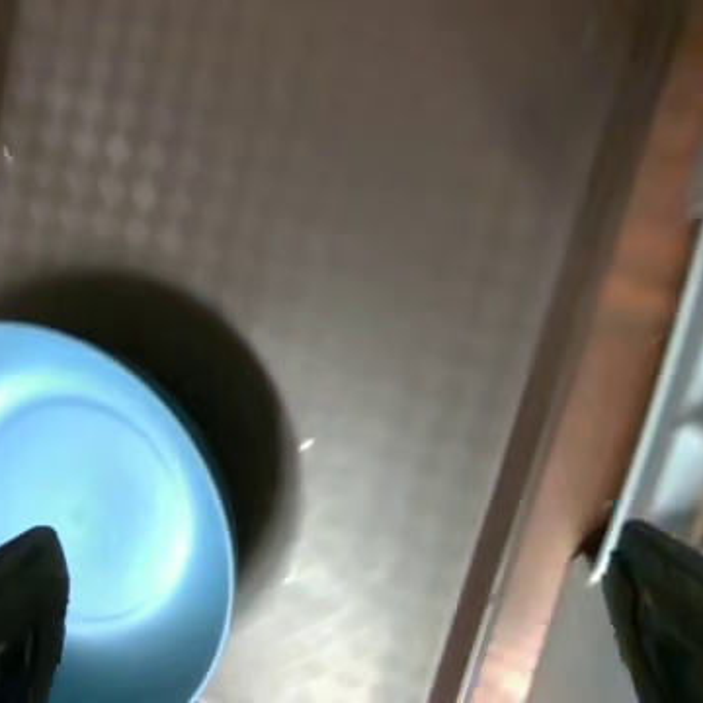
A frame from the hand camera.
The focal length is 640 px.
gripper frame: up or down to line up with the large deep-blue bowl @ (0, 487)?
Down
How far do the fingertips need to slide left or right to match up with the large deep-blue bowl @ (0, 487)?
Left: 16.8 cm
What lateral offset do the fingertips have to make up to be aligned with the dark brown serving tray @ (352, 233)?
Right: 1.0 cm
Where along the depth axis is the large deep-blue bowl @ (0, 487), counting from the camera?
32.4 cm
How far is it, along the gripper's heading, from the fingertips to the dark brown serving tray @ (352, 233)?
20.5 cm
